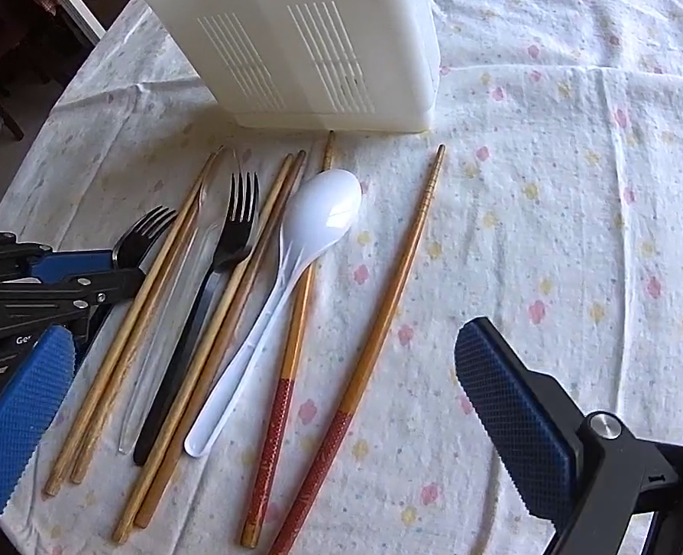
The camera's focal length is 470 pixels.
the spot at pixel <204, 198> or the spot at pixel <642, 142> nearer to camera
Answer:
the spot at pixel <642, 142>
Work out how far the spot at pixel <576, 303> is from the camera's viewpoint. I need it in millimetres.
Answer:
194 mm
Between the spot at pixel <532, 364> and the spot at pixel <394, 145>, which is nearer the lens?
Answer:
the spot at pixel <532, 364>
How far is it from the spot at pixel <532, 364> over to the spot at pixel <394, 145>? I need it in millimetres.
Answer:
139 mm
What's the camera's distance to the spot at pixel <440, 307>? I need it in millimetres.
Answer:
213 mm
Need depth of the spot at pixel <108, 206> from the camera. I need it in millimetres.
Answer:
302 mm
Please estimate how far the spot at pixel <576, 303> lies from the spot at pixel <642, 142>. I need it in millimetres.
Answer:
101 mm
